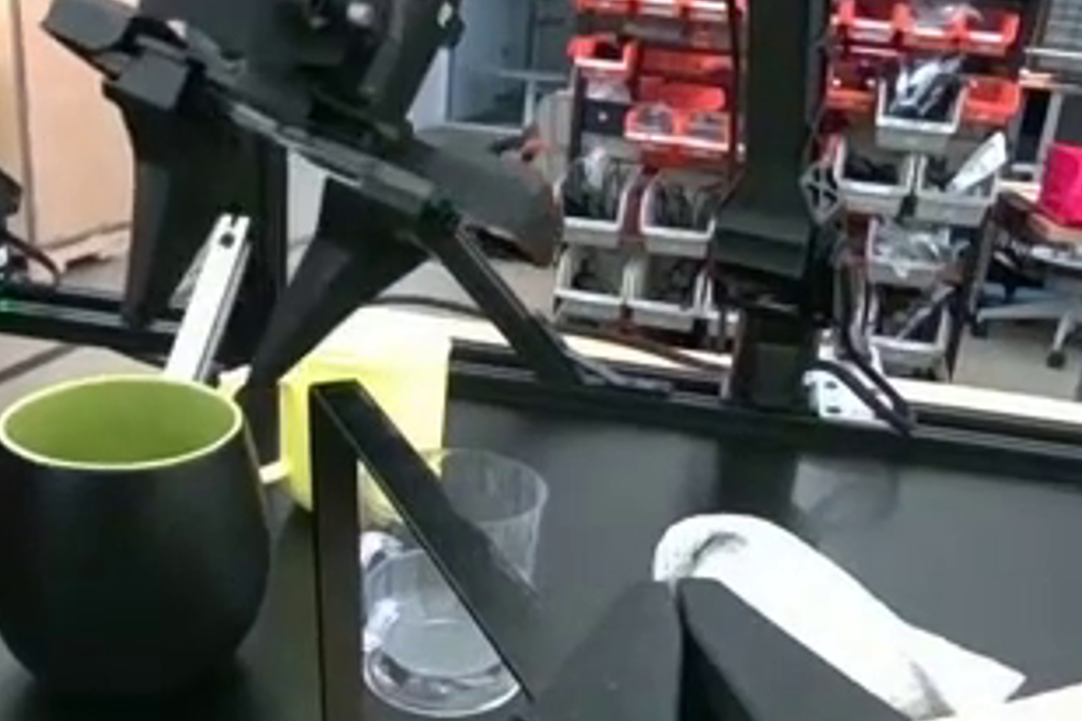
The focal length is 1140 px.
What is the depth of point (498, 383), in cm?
77.1
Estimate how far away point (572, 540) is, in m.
0.581
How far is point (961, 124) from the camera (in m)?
2.200
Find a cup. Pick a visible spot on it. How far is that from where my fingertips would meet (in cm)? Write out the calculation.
Where the fingertips would meet: at (666, 627), depth ≈ 10.9 cm
Cup: at (106, 544), depth ≈ 39.0 cm
Forward = object depth - fingertip depth = 39.0 - 10.9 = 28.1 cm
Right of the fingertips ≈ -16.5 cm
Down from the fingertips ≈ 1.9 cm
Straight-line distance = √(forward² + right² + down²) = √(28.1² + (-16.5)² + 1.9²) = 32.6 cm
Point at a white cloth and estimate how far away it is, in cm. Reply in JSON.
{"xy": [908, 666], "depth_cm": 42.3}
